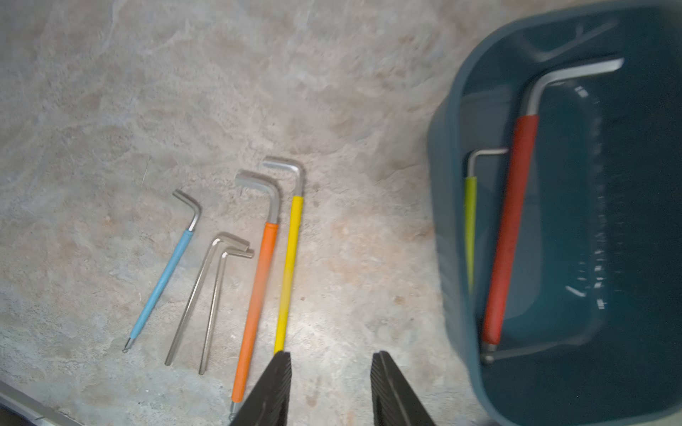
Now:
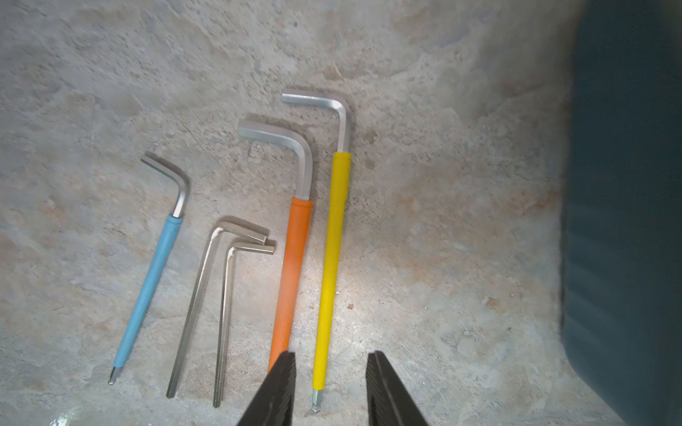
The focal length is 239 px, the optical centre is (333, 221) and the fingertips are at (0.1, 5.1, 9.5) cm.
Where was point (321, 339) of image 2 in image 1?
[281, 322]
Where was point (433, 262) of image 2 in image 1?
[357, 269]
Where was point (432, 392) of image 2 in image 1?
[361, 368]
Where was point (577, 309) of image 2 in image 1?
[449, 306]
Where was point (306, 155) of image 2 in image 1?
[276, 196]
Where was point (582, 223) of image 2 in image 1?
[440, 245]
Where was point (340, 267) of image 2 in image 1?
[296, 270]
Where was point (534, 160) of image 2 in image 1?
[416, 206]
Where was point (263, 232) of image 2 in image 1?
[246, 243]
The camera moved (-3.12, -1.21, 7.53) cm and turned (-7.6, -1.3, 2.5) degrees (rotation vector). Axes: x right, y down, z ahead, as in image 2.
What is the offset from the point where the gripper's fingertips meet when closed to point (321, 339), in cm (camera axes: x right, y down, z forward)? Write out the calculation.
Match in image 1: (281, 322)
Lens distortion: small
With the camera's turn undone = (281, 322) rotated by (7.6, 1.3, -2.5) degrees = (292, 288)
Parallax in y = 288 − 339 = -51 px
Pixels from centre = 288 − 221 = 67 px
Depth = (focal length × move down − pixels from centre × move ahead) ÷ parallax = (239 × (-1.21) − 67 × 7.53) ÷ (-51) = (-289.19 − 504.51) ÷ (-51) = -793.7 ÷ (-51) = 15.6 cm
Right of the camera ≈ -0.7 cm
Down from the camera ≈ 7.2 cm
From the fingertips = (right, down, depth) − fingertips = (-0.7, 7.2, 15.6) − (0.1, 5.1, 9.5) = (-0.8, 2.1, 6.1) cm
Would the fingertips close on that exact spot? no
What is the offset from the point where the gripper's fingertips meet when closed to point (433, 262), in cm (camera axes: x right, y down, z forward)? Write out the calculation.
Match in image 1: (357, 269)
Lens distortion: small
With the camera's turn undone = (357, 269) rotated by (7.6, 1.3, -2.5) degrees = (363, 236)
Parallax in x = 363 − 433 = -70 px
Pixels from centre = 363 − 333 = 30 px
Depth = (focal length × move right − pixels from centre × move ahead) ÷ parallax = (239 × (-3.12) − 30 × 7.53) ÷ (-70) = (-745.68 − 225.9) ÷ (-70) = -971.58 ÷ (-70) = 13.9 cm
Right of the camera = (x − centre x) × depth ÷ focal length = (433 − 333) × 13.9 ÷ 239 = 5.8 cm
Down from the camera = (y − centre y) × depth ÷ focal length = (262 − 221) × 13.9 ÷ 239 = 2.4 cm
From the fingertips = (right, down, depth) − fingertips = (5.8, 2.4, 13.9) − (0.1, 5.1, 9.5) = (5.7, -2.7, 4.4) cm
Would the fingertips close on that exact spot? no
